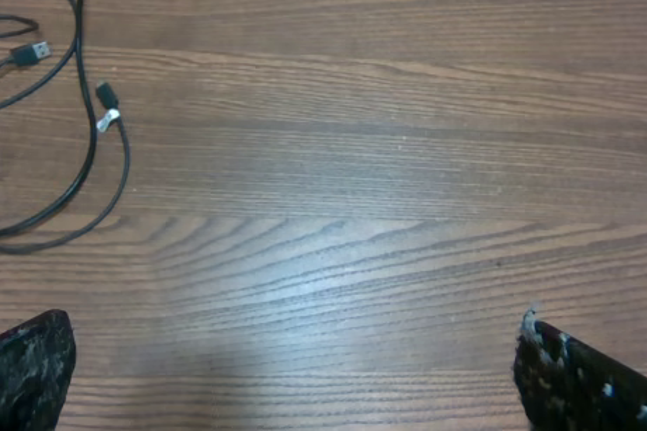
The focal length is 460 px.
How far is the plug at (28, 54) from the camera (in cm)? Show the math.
Actual span ≈ 3.2 cm
Edge pixels: (12, 60), (49, 48)
Span in pixels = √((49 - 12)² + (60 - 48)²) = 39 px
Distance = focal length × actual span / span in pixels = 460 × 3.2 / 39 = 37.7 cm
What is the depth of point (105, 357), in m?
0.331
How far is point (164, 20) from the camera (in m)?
0.438
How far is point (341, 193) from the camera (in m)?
0.397
